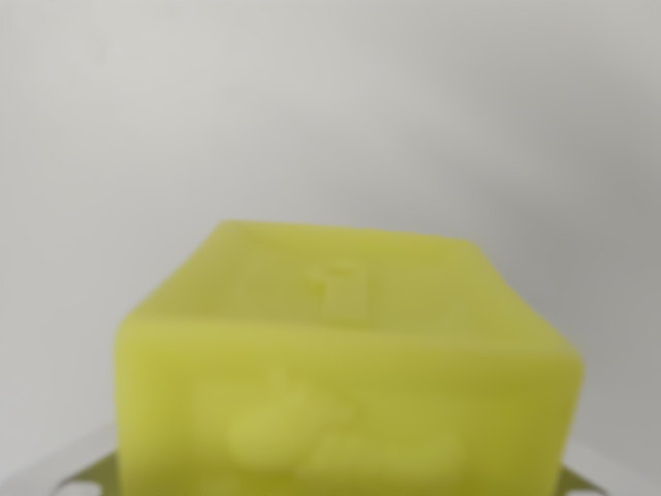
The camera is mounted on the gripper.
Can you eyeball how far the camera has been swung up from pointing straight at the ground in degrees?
15
